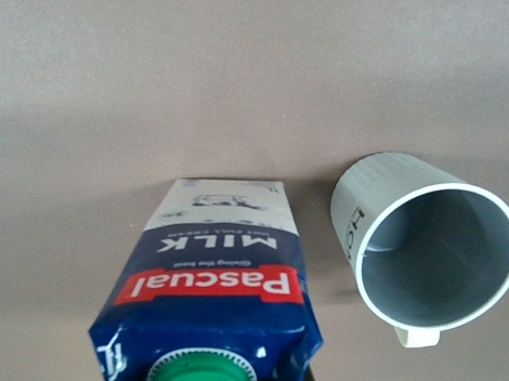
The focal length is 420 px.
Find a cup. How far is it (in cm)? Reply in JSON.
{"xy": [430, 241], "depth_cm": 28.0}
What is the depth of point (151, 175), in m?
0.30
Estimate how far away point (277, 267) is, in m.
0.15
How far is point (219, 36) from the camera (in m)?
0.26
